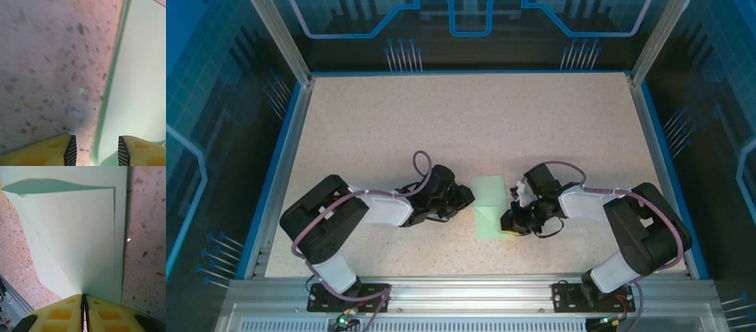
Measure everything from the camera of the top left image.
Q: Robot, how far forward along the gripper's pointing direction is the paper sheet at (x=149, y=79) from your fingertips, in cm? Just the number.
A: 5.2
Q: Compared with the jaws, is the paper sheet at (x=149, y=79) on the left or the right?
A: right
